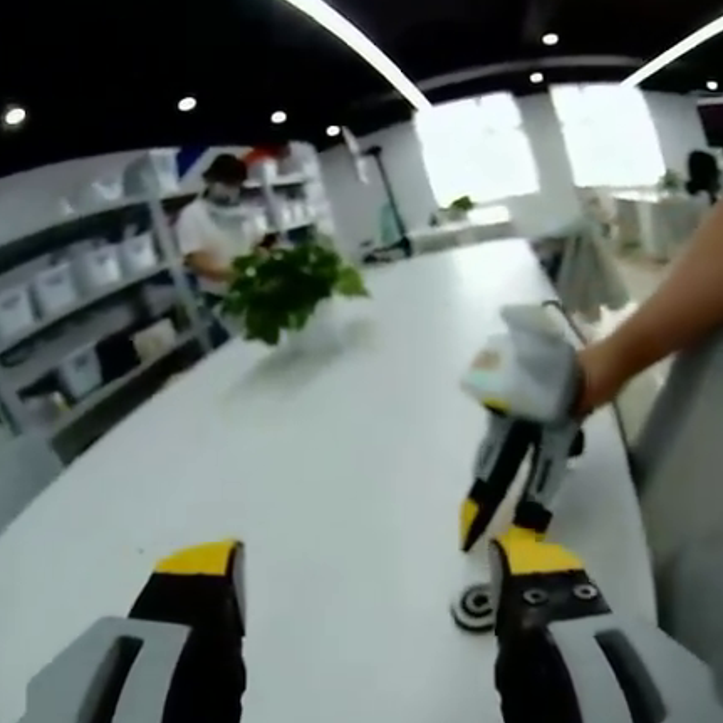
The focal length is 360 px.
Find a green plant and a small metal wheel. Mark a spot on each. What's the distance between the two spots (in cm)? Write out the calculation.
Green plant: pixel (277, 287), depth ~ 76.4 cm
Small metal wheel: pixel (472, 609), depth ~ 21.3 cm
Gap across the image ~ 45.4 cm
Depth gap = 76.4 - 21.3 = 55.1 cm
Distance = sqrt(gap across the image**2 + depth gap**2) = sqrt(45.4**2 + 55.1**2) = 71.4 cm
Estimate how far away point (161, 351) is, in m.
2.158
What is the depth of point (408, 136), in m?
4.361
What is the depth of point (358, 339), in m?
0.899
